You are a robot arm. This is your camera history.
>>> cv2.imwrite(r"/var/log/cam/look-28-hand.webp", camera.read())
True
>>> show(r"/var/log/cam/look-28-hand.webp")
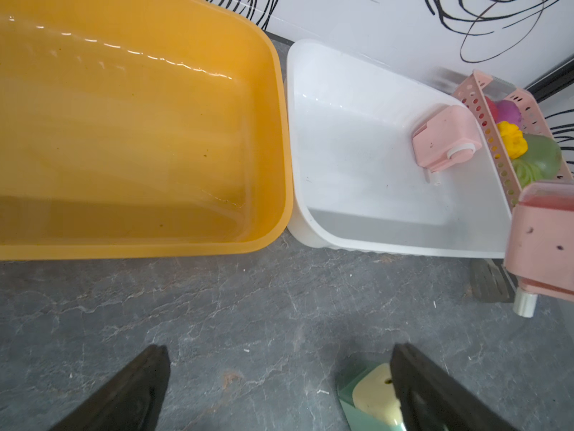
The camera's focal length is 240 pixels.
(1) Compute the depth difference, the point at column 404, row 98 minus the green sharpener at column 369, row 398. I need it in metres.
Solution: 0.176 meters.
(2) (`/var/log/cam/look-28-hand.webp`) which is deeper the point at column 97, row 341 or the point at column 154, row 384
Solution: The point at column 97, row 341.
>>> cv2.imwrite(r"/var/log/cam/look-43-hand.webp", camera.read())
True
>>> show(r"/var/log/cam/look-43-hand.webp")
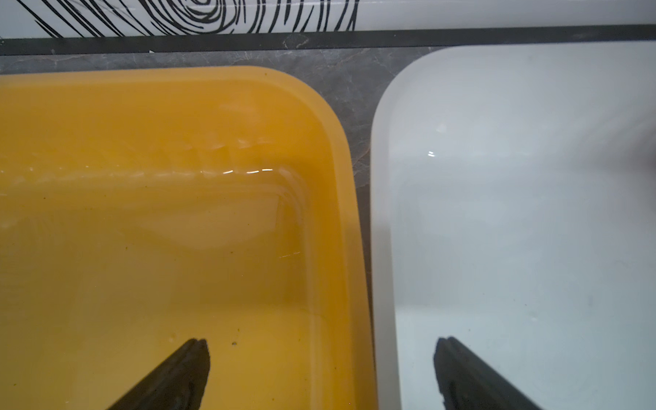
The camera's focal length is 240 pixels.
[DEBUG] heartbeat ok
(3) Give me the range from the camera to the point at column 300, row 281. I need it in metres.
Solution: 0.158 meters.
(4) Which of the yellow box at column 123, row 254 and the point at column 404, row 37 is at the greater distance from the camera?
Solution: The point at column 404, row 37.
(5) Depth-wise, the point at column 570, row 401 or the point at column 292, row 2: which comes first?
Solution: The point at column 570, row 401.
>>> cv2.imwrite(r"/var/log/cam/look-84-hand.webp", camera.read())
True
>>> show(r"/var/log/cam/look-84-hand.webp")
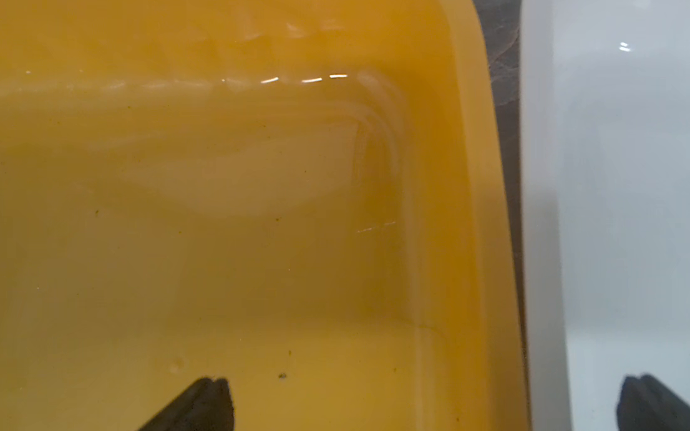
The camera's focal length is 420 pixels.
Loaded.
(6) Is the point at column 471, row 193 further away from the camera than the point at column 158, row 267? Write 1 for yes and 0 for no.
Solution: 0
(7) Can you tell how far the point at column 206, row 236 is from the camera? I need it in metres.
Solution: 0.177 meters.
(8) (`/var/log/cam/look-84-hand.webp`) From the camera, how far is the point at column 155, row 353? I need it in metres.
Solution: 0.176 meters.
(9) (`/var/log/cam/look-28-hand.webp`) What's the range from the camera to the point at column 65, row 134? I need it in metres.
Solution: 0.219 meters.
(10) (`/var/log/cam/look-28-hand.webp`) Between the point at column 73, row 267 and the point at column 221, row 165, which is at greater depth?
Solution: The point at column 221, row 165.
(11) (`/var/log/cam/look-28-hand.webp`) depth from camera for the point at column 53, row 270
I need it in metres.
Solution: 0.189 meters.
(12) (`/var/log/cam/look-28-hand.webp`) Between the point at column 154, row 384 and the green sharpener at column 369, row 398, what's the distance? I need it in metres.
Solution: 0.196 meters.
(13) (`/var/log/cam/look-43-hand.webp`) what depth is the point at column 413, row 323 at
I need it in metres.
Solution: 0.152 meters.
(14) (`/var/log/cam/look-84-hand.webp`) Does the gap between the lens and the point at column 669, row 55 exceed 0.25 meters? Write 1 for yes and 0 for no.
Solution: 0
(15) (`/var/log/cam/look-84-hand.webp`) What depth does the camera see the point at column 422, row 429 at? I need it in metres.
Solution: 0.151 meters.
